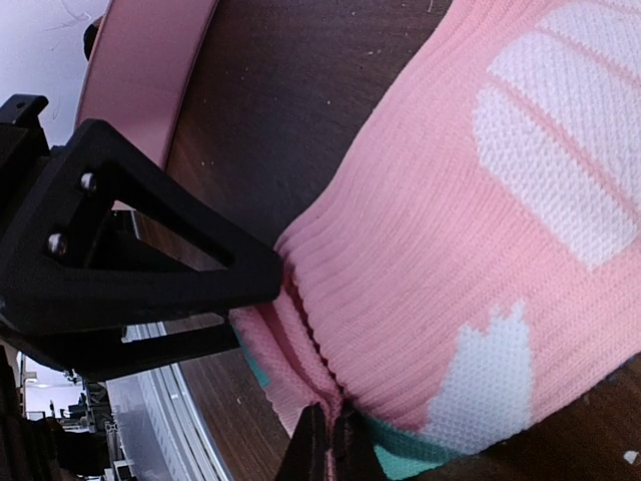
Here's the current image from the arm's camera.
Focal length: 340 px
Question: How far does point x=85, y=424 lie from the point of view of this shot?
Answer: About 81.7 inches.

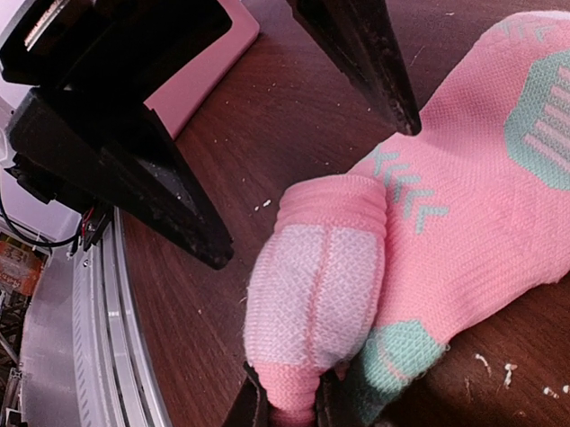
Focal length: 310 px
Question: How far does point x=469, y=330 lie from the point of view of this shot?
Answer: About 3.0 inches.

